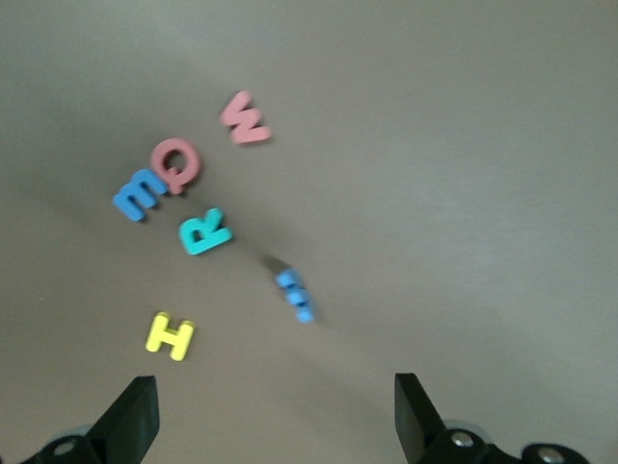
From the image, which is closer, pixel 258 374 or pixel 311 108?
pixel 311 108

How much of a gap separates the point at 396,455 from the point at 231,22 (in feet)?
1.186

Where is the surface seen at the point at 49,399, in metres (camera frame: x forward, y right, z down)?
(0.325, -0.213, 0.138)

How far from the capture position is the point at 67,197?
0.296 meters

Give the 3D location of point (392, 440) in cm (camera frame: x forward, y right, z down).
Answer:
(33.6, 7.0, 17.5)

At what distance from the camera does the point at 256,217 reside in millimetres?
301

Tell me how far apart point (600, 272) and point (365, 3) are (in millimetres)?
269

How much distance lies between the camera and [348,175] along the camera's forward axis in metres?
0.296

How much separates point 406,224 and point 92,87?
248 millimetres

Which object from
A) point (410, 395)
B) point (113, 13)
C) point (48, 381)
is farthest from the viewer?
point (48, 381)

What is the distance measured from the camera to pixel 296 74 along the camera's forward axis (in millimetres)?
283

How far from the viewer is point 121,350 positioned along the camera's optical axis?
1.044 ft

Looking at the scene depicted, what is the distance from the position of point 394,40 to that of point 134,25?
0.180 metres

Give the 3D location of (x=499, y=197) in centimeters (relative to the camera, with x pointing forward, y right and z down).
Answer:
(30.1, 14.2, -2.6)

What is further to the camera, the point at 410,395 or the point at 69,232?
the point at 69,232

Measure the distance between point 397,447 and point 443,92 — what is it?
286 mm

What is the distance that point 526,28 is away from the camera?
28.1cm

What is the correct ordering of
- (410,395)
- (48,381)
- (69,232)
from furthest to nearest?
(48,381), (69,232), (410,395)

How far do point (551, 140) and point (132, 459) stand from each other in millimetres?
320

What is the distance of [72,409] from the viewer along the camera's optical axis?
1.071 feet

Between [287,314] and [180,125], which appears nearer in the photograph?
[180,125]

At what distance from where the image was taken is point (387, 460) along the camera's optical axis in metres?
0.339

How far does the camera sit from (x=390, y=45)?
0.920ft
